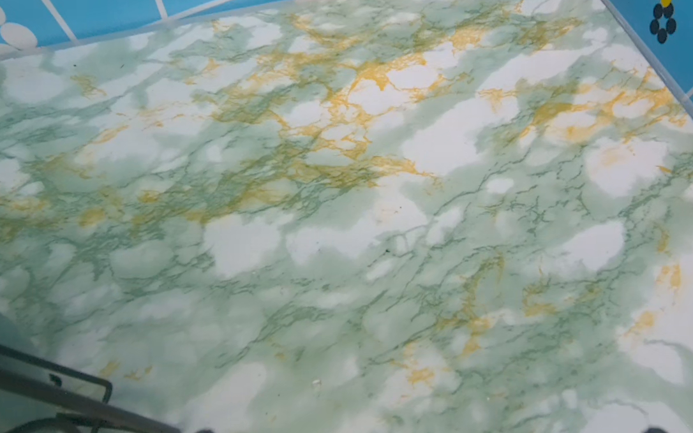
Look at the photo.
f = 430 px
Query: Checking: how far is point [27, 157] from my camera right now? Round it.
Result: around 35 cm
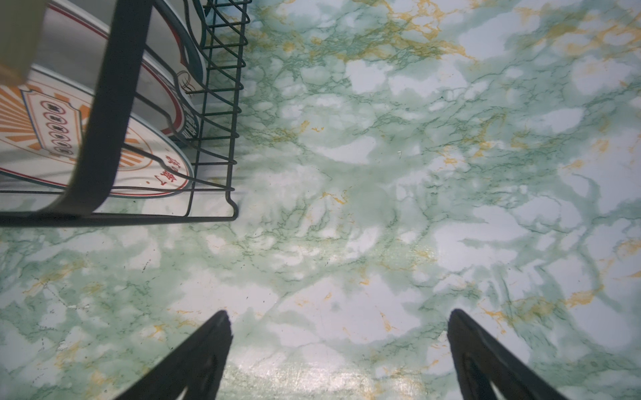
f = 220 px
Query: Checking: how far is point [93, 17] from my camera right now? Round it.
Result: around 13 cm
